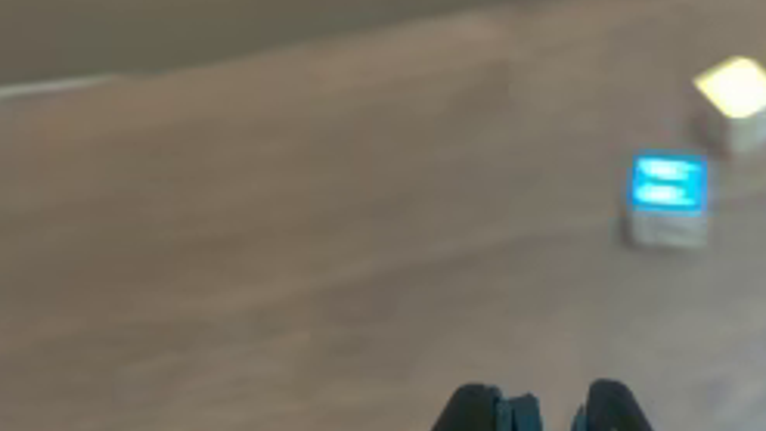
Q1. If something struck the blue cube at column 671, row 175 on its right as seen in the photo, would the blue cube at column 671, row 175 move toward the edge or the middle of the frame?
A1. the middle

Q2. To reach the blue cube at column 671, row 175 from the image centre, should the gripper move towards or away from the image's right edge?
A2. towards

